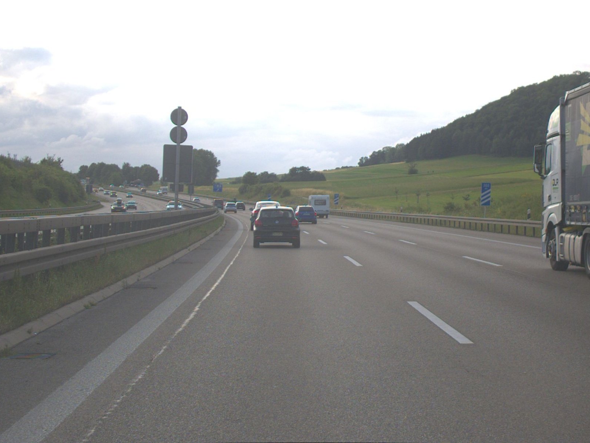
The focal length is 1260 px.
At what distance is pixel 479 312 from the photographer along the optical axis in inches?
718

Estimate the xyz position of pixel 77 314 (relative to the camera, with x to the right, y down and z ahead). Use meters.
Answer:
(-2.88, 1.22, 16.73)

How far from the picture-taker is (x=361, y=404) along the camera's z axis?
9.90m

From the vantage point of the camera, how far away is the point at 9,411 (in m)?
9.25

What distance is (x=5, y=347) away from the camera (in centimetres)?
1241

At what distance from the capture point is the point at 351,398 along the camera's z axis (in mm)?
10134

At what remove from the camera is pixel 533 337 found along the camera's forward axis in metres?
14.6

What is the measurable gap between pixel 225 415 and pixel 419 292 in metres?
13.1

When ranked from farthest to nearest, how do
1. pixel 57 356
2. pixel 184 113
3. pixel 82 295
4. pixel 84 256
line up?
pixel 184 113 > pixel 84 256 > pixel 82 295 > pixel 57 356

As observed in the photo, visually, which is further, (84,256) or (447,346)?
(84,256)

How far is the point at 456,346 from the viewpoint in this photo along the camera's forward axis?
13.9 m

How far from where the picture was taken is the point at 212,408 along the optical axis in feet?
31.3

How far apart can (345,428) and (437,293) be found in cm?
1365

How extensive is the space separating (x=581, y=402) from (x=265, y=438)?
290 centimetres

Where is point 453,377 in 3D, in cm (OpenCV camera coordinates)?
(142, 139, 1130)

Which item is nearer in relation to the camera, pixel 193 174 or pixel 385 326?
pixel 385 326

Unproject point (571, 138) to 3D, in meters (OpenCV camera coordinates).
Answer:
(6.23, -1.84, 28.36)

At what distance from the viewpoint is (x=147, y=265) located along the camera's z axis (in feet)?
86.5

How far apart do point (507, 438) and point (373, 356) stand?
4.57 meters

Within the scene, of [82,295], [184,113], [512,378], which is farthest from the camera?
[184,113]

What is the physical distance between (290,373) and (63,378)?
206 centimetres

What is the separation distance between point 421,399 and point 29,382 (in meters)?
3.35

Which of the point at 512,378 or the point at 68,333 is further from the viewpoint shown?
the point at 68,333
